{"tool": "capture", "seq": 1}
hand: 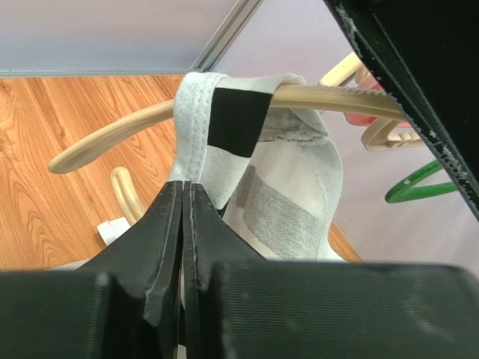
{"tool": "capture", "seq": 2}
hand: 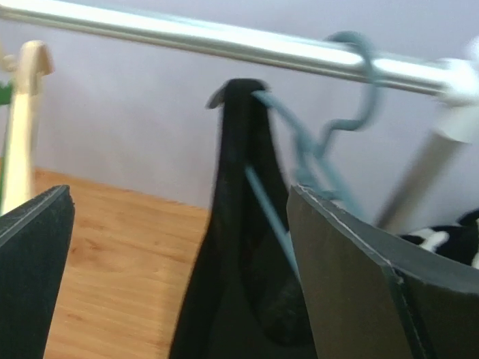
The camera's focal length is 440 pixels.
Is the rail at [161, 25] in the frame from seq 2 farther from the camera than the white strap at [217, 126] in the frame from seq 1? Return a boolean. True
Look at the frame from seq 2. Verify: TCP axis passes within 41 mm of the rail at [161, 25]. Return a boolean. True
